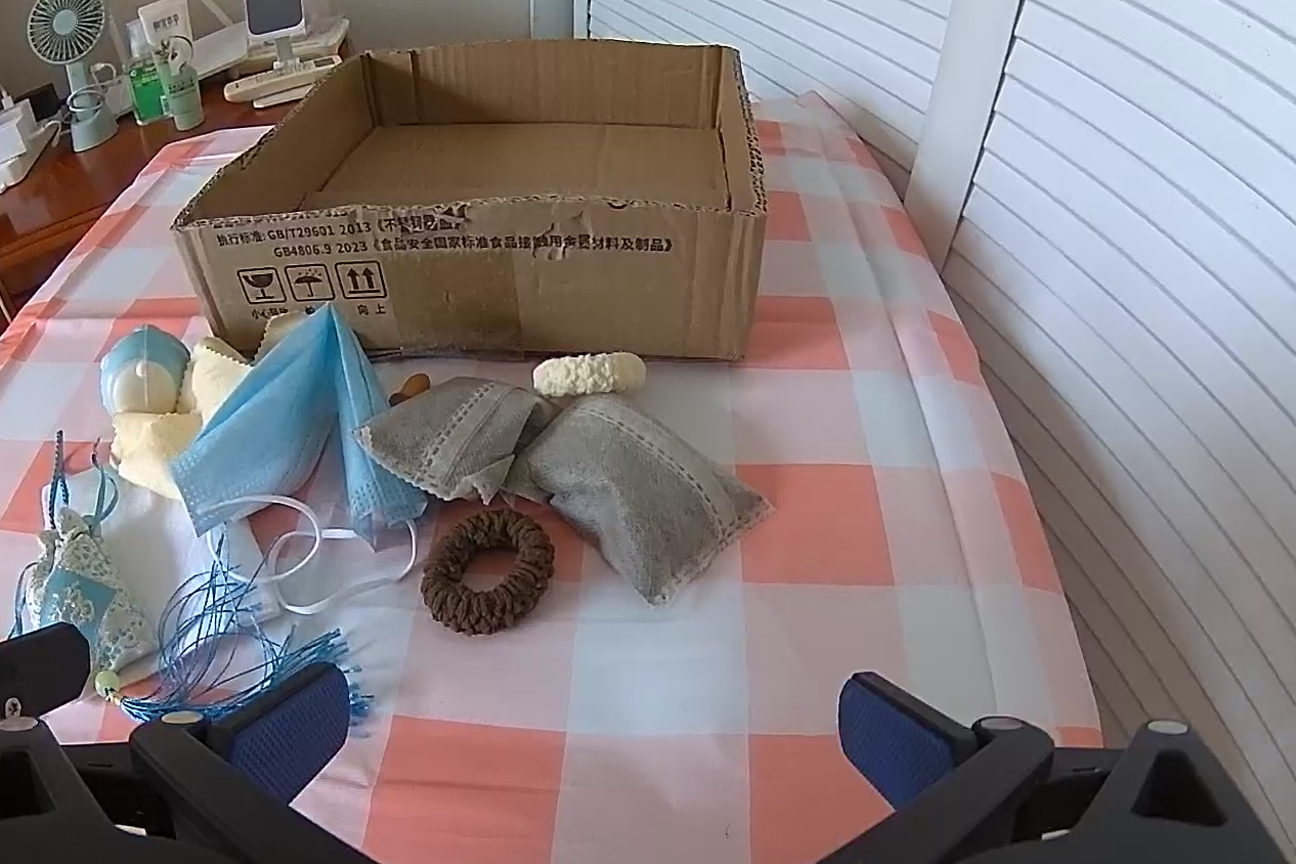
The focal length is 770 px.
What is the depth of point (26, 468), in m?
0.303
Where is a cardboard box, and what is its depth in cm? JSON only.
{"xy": [466, 222], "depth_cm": 27.9}
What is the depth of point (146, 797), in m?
0.075
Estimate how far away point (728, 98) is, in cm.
41.7
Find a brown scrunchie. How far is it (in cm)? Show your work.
Location: (466, 610)
Edges: (439, 622), (537, 524)
Size in the image = sqrt((537 - 439)^2 + (622 - 524)^2) = 139 px
Real size ≈ 4.7 cm
Distance = focal length * real size / size in the image = 770 * 4.7 / 139 = 26.0 cm
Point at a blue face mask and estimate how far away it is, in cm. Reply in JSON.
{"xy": [312, 384], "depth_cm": 26.5}
